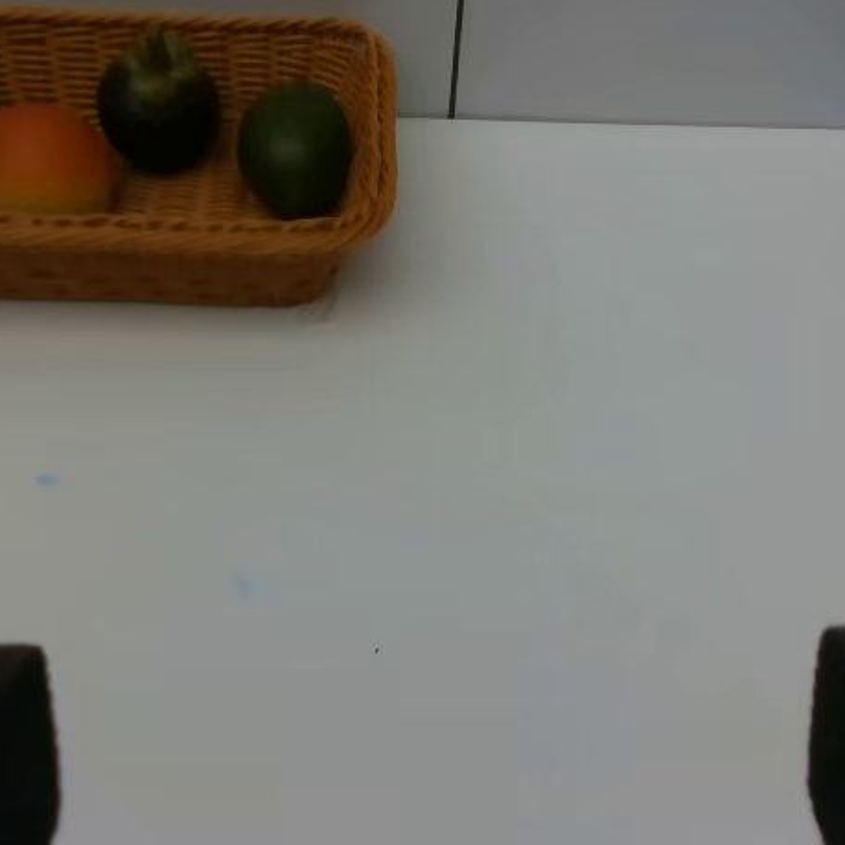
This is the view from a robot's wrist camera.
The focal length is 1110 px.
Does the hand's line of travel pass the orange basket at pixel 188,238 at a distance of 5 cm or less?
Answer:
No
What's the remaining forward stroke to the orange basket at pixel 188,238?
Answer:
37.6 cm
